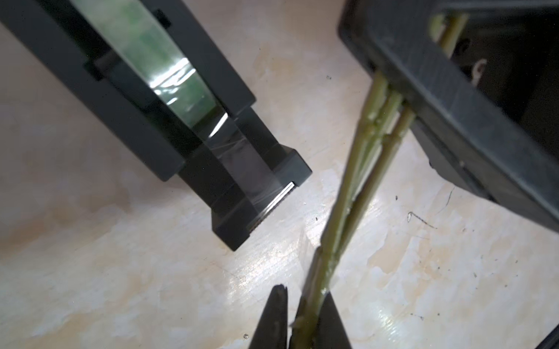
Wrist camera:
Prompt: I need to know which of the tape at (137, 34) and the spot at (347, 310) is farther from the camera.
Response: It would be the spot at (347, 310).

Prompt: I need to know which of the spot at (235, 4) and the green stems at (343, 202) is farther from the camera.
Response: It would be the spot at (235, 4).

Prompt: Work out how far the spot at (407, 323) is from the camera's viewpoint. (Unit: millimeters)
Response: It's 211mm away.

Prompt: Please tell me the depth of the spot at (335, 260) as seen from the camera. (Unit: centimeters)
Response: Maybe 7.3cm.

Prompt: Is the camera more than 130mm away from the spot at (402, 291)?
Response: Yes

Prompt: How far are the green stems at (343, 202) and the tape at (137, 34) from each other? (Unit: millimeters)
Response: The distance is about 71mm.

